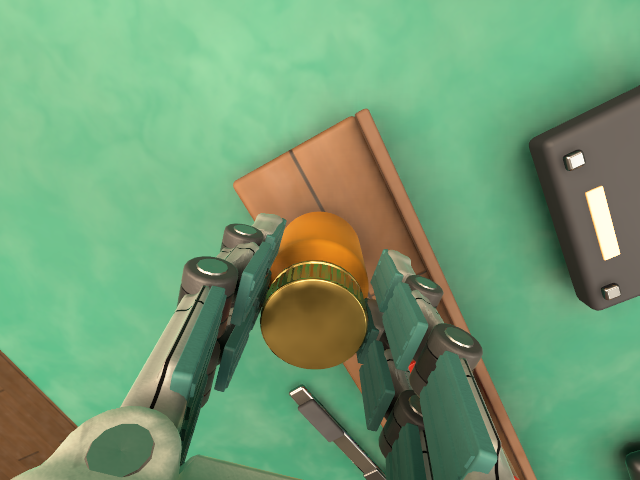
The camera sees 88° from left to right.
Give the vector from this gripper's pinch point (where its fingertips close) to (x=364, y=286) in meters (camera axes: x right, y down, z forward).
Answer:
(0.022, -0.002, 0.018)

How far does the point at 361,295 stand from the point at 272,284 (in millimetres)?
40

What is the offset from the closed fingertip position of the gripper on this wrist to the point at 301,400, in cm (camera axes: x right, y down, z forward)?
(-1.6, 11.8, 15.0)

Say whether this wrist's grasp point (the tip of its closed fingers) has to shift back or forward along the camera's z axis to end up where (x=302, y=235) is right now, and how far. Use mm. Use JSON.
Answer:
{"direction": "forward", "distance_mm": 24}

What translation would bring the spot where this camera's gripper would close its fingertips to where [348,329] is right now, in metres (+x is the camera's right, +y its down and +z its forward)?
(0.012, 0.013, -0.007)

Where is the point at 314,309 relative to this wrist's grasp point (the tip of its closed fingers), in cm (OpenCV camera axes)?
(-0.2, 0.4, -1.0)

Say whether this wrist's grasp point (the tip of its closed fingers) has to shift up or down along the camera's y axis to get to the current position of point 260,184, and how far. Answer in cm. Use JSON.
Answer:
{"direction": "up", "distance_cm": 6.3}

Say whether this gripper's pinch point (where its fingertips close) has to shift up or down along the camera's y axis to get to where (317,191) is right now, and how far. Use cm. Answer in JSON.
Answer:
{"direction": "up", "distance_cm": 5.8}

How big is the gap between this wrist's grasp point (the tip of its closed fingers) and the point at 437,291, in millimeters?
49

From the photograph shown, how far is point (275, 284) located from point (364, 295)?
0.05 metres

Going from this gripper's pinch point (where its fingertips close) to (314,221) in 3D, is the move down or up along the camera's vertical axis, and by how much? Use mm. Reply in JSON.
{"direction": "up", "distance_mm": 36}

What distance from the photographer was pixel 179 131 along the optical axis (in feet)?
0.74

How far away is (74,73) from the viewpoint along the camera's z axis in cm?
21.6

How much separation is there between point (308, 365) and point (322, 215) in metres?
0.09

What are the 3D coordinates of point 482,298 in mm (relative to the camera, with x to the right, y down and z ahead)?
(129, 46, 263)

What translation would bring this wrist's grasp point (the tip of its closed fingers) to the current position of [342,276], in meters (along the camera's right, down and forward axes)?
(0.010, -0.009, -0.006)

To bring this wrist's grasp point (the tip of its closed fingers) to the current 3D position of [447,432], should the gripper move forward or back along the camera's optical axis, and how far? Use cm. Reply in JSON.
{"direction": "back", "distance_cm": 7.2}

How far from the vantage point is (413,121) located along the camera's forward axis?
0.22 m

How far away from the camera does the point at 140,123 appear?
0.741ft

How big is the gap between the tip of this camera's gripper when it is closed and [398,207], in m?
0.09
